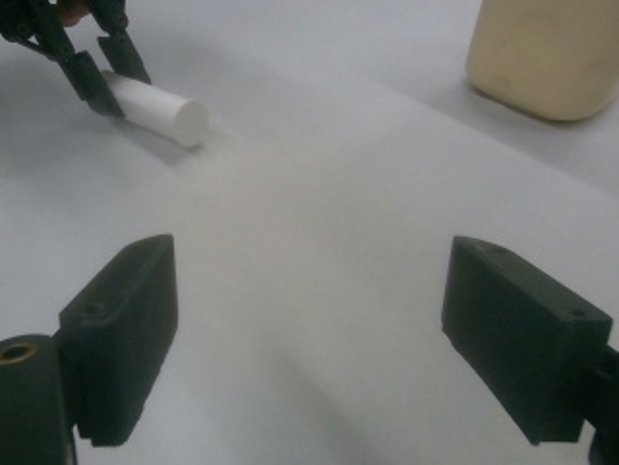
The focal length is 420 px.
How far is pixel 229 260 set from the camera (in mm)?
195

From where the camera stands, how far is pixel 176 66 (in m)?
0.314

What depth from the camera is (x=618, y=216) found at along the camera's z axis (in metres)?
0.220

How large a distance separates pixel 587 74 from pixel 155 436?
0.271 metres

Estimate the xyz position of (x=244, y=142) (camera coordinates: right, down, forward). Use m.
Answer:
(-0.040, -0.055, 0.254)

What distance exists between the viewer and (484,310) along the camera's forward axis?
89 millimetres

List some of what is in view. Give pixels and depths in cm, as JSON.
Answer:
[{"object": "beige cup", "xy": [563, 53], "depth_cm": 23.5}]

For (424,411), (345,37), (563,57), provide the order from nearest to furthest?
1. (424,411)
2. (563,57)
3. (345,37)

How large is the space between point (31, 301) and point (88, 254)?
0.032 m

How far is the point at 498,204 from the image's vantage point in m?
0.224

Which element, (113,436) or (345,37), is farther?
(345,37)

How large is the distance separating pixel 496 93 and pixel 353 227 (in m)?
0.145

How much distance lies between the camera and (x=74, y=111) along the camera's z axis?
27.2 centimetres

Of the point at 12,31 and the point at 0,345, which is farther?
the point at 12,31

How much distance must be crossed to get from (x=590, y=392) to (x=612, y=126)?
25.6 centimetres

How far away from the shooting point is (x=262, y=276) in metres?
0.190

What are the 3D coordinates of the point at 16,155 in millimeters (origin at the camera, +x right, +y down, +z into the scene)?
(-180, -47, 241)

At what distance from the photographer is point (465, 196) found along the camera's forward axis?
0.745ft
